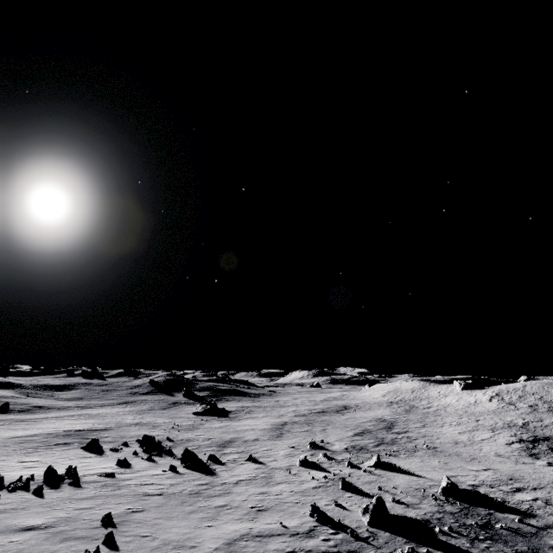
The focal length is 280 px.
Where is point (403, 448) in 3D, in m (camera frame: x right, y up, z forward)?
(14.89, -20.18, 32.53)

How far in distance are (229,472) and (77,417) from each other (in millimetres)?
46410

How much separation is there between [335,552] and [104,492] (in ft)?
45.6

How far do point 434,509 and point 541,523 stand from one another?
18.0ft

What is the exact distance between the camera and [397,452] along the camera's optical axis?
100ft

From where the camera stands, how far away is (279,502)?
1694 centimetres

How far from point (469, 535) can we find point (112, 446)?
35.1m

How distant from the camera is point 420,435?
39.0m

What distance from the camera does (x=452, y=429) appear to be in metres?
42.8

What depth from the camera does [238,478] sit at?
21625 mm

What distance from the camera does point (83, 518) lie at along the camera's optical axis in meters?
12.9

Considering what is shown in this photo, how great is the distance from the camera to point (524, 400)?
187 feet

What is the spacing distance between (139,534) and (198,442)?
25816 millimetres

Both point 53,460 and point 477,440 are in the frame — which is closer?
point 53,460

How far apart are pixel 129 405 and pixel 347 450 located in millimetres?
66908

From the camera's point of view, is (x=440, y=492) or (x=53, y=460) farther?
(x=53, y=460)

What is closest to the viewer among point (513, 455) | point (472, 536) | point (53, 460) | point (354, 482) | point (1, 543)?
point (1, 543)

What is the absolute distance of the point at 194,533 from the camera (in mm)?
12383

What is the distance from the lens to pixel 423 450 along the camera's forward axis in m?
31.5

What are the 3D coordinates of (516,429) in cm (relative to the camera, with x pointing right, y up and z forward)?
(3558, -2263, 4103)

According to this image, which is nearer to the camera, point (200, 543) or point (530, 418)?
point (200, 543)

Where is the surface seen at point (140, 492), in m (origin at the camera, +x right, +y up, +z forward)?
(-8.41, -13.38, 17.09)

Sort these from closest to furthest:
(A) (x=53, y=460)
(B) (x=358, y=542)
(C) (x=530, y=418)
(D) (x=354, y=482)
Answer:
(B) (x=358, y=542) → (D) (x=354, y=482) → (A) (x=53, y=460) → (C) (x=530, y=418)
